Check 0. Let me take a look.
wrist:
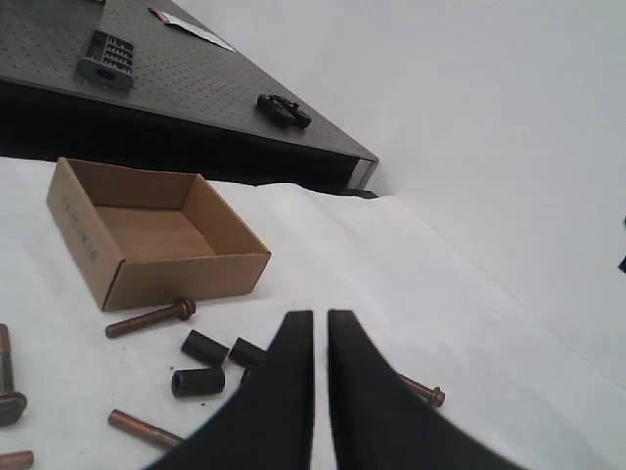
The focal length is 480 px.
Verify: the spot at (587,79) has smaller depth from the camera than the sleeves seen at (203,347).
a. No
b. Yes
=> a
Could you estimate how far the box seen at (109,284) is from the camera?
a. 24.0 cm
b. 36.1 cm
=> b
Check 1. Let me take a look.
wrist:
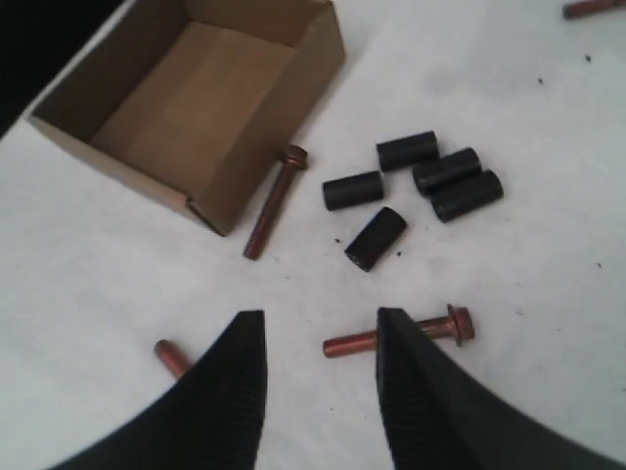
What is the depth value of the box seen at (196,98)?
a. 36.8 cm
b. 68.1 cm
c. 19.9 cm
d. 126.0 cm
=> a
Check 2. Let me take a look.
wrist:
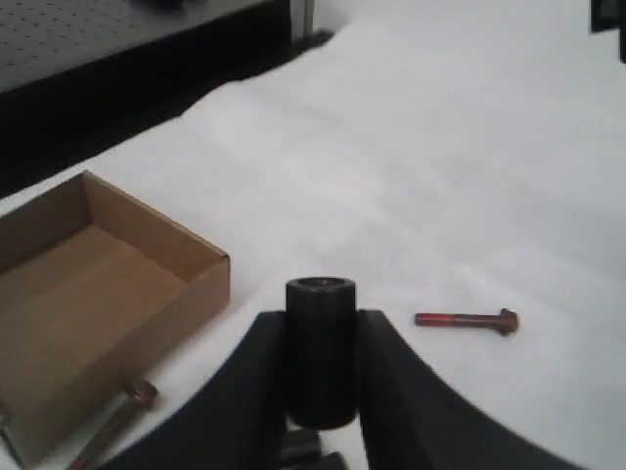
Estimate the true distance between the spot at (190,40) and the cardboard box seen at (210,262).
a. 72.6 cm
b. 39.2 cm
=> b
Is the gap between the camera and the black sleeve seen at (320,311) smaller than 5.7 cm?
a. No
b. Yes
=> a
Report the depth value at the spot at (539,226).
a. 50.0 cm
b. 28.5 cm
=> a
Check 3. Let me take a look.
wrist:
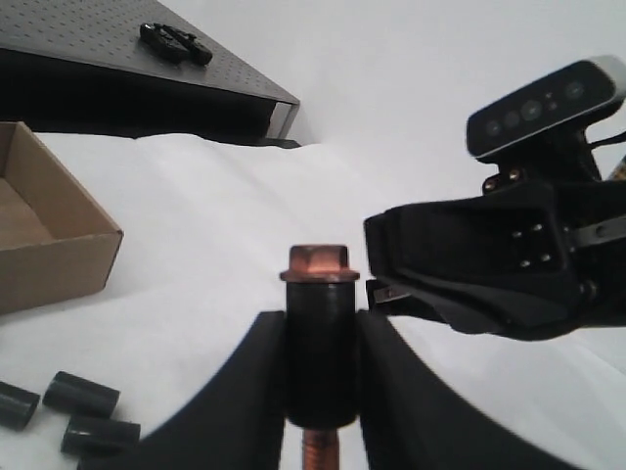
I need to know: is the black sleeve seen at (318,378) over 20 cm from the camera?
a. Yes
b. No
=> b
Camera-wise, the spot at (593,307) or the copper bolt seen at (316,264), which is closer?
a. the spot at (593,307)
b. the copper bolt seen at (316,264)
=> b
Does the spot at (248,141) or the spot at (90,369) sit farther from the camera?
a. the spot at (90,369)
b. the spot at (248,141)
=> b
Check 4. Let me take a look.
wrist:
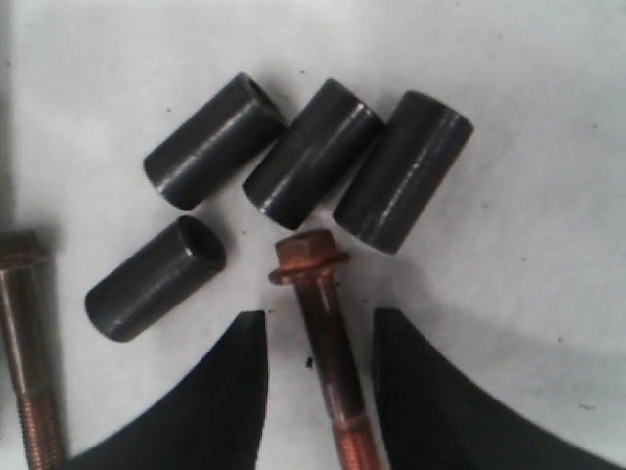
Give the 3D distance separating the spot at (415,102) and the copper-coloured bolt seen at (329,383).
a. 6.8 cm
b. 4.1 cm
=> a
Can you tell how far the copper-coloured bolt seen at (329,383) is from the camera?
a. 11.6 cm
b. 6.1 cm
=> a
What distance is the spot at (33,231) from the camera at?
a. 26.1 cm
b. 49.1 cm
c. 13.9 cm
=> c
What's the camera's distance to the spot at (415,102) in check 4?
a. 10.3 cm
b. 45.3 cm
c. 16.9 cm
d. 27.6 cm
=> a
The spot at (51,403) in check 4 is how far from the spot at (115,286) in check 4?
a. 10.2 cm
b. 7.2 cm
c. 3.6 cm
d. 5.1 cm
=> d
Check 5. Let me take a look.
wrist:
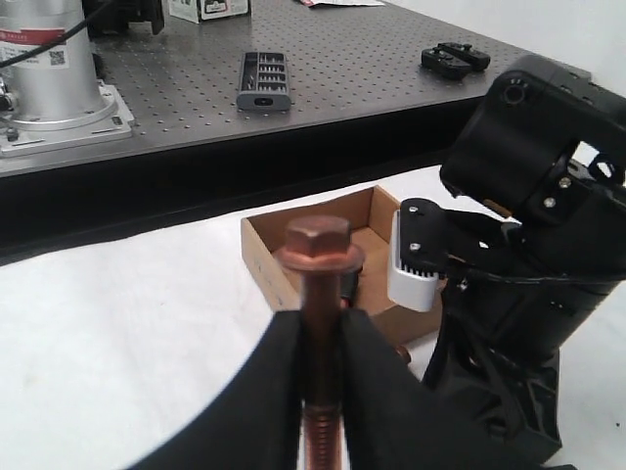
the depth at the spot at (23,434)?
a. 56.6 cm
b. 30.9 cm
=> b
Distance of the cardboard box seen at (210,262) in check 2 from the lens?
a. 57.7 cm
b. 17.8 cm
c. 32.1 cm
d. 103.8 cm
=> c
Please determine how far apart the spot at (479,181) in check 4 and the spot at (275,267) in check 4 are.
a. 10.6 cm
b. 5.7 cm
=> b
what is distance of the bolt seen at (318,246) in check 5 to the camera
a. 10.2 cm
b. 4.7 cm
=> a
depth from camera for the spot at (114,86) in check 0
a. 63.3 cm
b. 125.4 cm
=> a
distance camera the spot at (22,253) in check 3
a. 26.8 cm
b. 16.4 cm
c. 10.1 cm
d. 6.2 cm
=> a
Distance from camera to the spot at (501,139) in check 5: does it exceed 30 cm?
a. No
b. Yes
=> a
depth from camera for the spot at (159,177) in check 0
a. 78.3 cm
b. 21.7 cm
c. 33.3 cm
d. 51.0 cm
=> d
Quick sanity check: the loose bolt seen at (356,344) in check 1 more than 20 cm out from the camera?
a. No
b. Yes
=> b
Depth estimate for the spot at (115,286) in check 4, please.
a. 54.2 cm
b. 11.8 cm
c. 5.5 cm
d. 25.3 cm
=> b
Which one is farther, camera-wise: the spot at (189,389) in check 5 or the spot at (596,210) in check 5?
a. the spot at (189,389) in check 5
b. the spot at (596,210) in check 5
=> a
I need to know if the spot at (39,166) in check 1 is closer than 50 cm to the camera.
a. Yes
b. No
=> a
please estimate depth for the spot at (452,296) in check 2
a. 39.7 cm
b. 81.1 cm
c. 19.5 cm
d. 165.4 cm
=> a
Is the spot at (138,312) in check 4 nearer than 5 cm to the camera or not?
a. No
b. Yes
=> a
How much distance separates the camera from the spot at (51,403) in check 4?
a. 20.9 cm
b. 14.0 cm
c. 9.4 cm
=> b
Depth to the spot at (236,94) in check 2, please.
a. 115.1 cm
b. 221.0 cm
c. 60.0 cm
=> c
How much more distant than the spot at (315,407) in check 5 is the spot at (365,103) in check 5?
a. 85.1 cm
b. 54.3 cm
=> b
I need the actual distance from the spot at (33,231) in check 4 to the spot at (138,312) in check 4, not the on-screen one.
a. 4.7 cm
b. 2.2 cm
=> a
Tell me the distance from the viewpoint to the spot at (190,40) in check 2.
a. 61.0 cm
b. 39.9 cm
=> a
